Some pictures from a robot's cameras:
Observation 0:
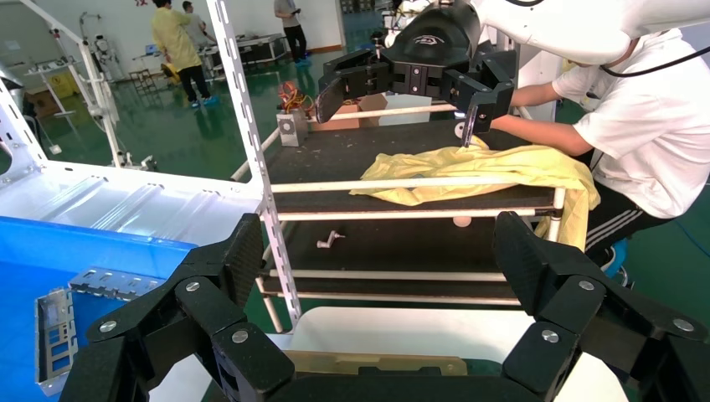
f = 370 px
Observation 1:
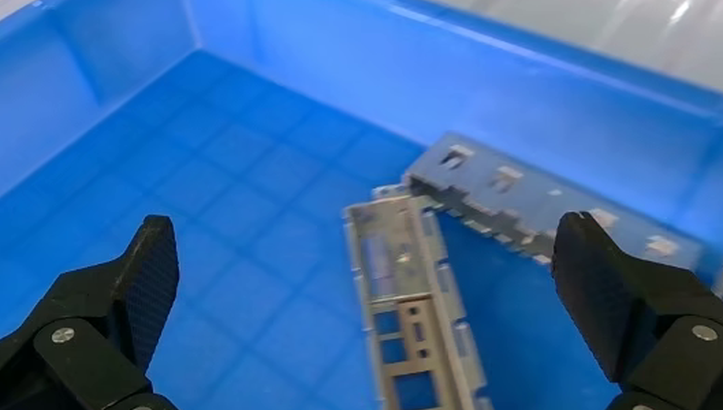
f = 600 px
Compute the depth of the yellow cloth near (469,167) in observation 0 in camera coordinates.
About 1.07m.

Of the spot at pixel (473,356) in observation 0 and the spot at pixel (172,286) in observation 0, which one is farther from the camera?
The spot at pixel (473,356) in observation 0.

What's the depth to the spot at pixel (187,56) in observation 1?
About 0.35m.

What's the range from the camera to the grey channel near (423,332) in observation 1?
About 0.22m.

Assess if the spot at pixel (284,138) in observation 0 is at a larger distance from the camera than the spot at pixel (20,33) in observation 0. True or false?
False.

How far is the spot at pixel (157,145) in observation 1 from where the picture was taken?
About 0.30m.

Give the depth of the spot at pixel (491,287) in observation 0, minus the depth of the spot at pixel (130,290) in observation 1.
1.19m.

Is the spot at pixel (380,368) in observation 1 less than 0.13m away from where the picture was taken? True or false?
False.

